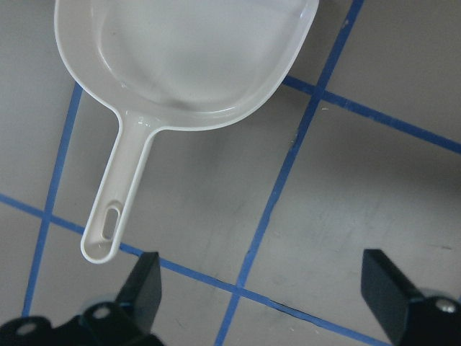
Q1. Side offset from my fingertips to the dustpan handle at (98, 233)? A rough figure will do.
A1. It comes to 5 inches to the left.

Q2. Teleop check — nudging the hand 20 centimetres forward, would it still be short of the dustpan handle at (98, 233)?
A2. no

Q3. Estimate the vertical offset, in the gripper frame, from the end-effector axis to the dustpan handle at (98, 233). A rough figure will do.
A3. Move 2 inches down.

